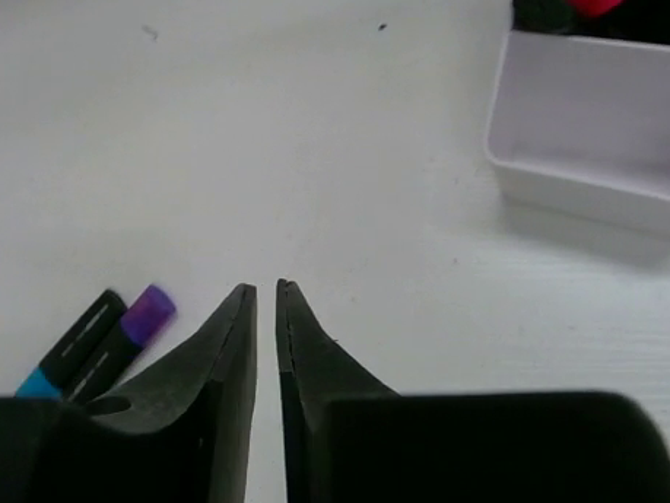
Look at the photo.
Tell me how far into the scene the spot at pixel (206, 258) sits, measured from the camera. 36.9 centimeters
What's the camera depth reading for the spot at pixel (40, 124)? 44.5 centimeters
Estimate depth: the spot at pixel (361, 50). 35.3 centimeters
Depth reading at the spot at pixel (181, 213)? 38.1 centimeters
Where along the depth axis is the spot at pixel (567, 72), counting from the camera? 23.9 centimeters
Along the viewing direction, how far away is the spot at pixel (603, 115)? 26.7 centimeters
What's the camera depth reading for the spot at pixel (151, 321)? 35.9 centimeters
